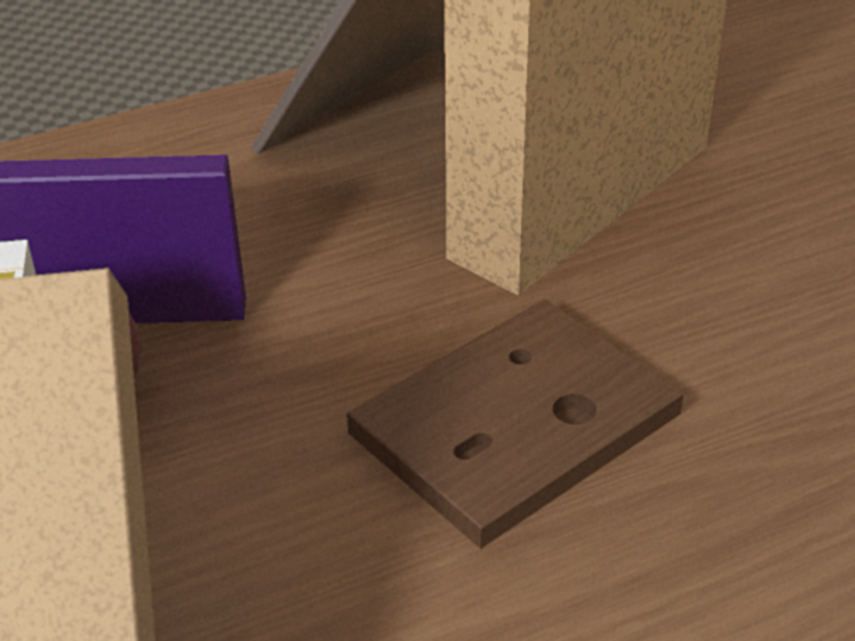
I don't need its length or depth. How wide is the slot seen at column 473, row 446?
6 millimetres
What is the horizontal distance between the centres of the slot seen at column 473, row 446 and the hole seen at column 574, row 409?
32 millimetres
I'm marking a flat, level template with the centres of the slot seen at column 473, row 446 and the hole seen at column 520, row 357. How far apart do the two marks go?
39 millimetres
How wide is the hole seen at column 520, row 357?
7 millimetres
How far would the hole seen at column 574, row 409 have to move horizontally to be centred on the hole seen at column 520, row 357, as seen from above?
26 millimetres
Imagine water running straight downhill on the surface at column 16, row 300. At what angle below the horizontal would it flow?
39 degrees
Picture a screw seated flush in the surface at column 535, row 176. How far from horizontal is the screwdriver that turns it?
0 degrees
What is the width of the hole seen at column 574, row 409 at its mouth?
13 millimetres
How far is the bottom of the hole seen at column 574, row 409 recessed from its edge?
6 millimetres
